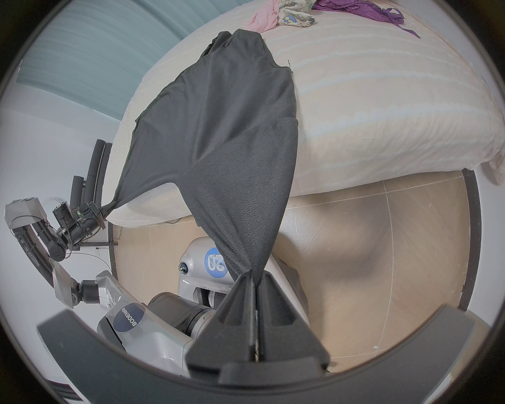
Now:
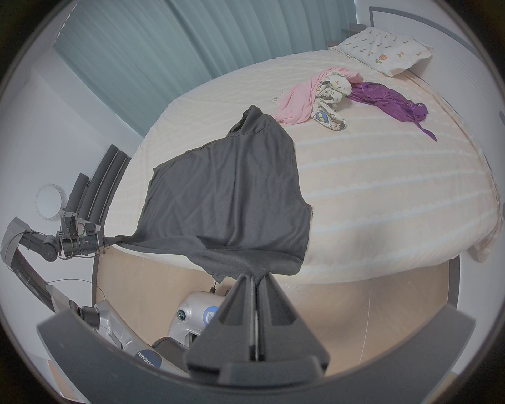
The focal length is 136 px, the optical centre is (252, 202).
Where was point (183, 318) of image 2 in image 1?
[185, 271]
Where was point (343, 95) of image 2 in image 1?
[308, 2]
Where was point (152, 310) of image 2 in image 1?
[168, 281]
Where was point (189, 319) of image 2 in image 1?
[191, 271]
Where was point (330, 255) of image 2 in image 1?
[329, 109]
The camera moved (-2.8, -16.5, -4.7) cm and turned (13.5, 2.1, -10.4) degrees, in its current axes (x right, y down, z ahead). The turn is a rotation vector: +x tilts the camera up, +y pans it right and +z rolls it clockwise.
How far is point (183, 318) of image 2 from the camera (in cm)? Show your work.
Match in image 1: (185, 271)
Lens distortion: too large to triangulate
Depth by eye ≈ 39.9 cm
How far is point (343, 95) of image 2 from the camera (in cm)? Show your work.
Match in image 1: (308, 2)
Lens distortion: too large to triangulate
Depth by eye ≈ 29.9 cm
